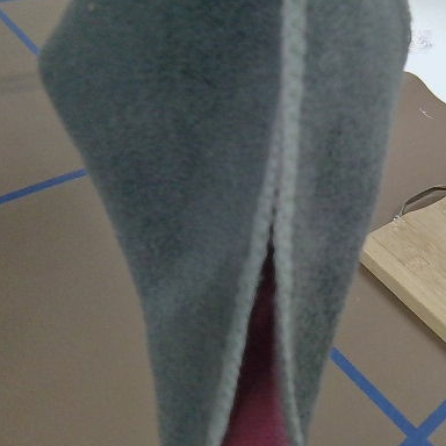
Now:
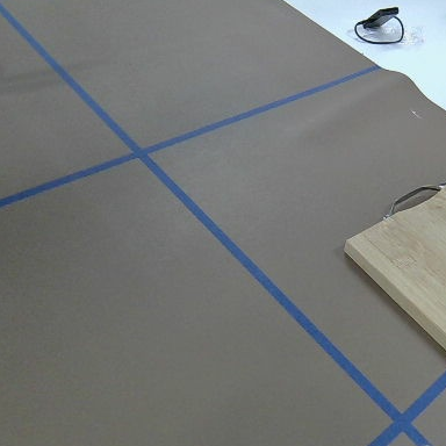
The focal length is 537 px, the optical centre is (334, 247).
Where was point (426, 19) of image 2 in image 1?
[435, 24]
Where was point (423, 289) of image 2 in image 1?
[437, 293]
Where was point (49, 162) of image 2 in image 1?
[41, 162]
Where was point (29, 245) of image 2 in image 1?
[16, 248]
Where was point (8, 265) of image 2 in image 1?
out of view
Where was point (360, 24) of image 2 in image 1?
hidden
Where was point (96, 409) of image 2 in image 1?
[81, 423]
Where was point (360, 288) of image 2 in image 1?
[369, 293]
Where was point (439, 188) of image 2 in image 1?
out of view
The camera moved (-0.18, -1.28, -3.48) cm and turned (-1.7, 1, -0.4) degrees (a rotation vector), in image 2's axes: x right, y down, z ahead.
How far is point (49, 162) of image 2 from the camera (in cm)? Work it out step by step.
Same point in image 1: (41, 162)
Lens distortion: small
Corrected for the turn = (41, 162) rotated by (1.7, -1, 0.4) degrees = (28, 143)
Shift in x = 28 − 49 = -21 px
Pixels from centre = 28 − 334 = -306 px
Depth = (focal length × move right − pixels from centre × move ahead) / shift = (537 × (-0.18) − (-306) × (-3.48)) / (-21) = (-96.66 − 1064.88) / (-21) = -1161.54 / (-21) = 55.3 cm
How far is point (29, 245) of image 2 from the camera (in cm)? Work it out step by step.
Same point in image 1: (16, 248)
Lens distortion: small
Corrected for the turn = (16, 248) rotated by (1.7, -1, 0.4) degrees = (3, 230)
Shift in x = 3 − 29 = -26 px
Pixels from centre = 3 − 334 = -331 px
Depth = (focal length × move right − pixels from centre × move ahead) / shift = (537 × (-0.18) − (-331) × (-3.48)) / (-26) = (-96.66 − 1151.88) / (-26) = -1248.54 / (-26) = 48.0 cm
